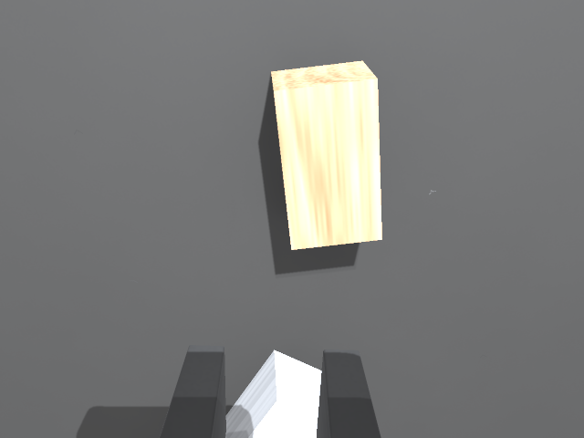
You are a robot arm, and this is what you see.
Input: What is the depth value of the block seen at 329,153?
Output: 18.9 centimeters
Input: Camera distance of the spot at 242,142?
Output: 21.3 centimeters
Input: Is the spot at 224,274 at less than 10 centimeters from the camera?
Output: No
